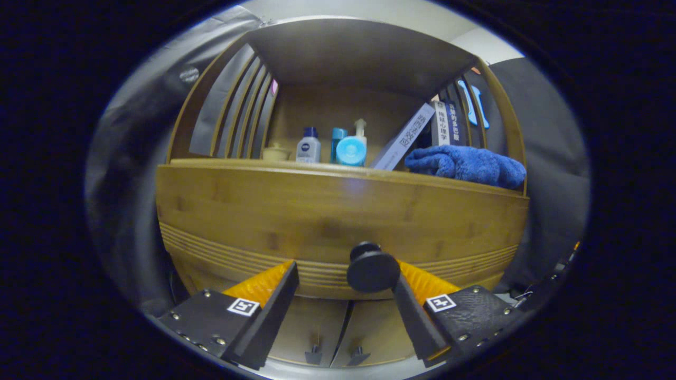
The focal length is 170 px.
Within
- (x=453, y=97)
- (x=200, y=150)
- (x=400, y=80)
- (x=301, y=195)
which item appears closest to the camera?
(x=301, y=195)

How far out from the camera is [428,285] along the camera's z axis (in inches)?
3.52

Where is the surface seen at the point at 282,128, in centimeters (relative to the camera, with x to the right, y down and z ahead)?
(-22.3, -29.6, 57.7)

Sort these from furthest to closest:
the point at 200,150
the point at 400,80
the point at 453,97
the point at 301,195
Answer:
the point at 200,150 > the point at 400,80 > the point at 453,97 > the point at 301,195

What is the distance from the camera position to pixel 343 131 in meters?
0.51

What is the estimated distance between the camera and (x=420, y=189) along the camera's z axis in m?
0.13

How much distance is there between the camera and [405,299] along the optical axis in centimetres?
8.6

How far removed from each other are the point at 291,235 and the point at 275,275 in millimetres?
41

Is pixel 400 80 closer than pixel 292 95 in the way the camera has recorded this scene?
Yes

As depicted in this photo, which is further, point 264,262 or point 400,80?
point 400,80

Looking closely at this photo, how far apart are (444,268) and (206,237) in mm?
253

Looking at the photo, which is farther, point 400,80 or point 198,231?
point 400,80

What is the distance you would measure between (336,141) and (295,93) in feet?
1.06

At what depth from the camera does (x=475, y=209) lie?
0.14 metres

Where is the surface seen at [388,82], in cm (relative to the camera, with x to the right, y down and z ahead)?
(16.0, -45.6, 45.4)

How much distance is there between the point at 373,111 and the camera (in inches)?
22.61

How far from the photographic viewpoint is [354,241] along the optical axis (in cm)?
13.8

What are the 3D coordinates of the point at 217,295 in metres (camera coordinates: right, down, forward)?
(-0.071, 0.064, 0.062)

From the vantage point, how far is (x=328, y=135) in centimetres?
58.7

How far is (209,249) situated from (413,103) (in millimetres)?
792

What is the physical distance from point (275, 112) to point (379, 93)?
0.41m

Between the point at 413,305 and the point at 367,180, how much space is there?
10.4 cm

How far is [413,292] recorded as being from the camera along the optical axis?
8.6 centimetres
